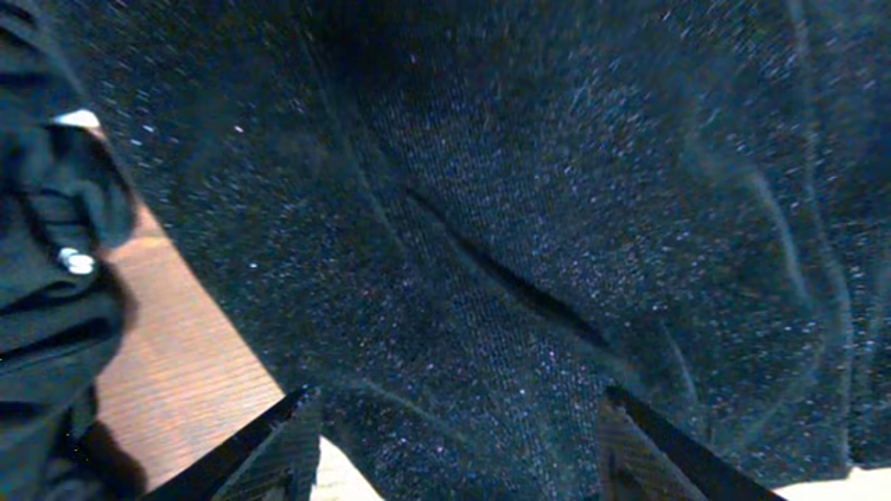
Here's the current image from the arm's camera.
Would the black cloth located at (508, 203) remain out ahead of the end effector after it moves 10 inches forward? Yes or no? no
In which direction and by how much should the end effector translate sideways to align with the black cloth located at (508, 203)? right by 1.3 inches
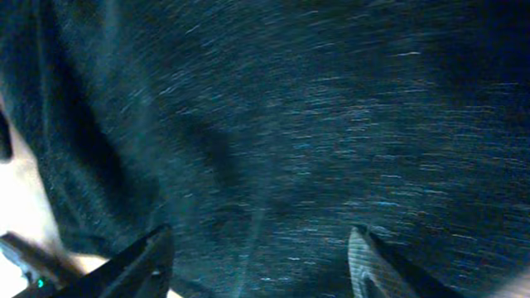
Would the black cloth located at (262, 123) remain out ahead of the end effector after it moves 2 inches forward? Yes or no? yes
